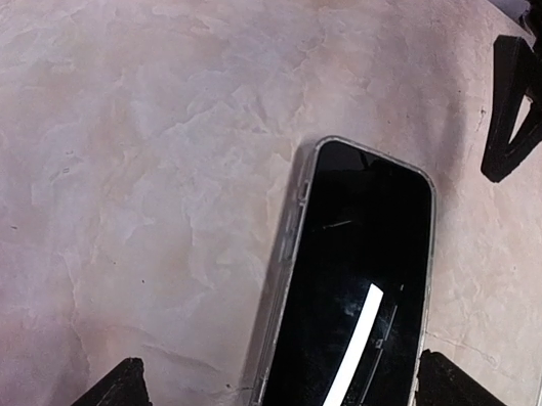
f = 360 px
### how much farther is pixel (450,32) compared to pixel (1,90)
128 mm

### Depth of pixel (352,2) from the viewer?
258 mm

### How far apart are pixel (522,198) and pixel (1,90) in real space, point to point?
352 mm

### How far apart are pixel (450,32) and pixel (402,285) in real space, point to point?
255 mm

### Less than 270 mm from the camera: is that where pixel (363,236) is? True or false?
True

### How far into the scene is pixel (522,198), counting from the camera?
227 mm

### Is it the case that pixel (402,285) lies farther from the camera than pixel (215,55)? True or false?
False

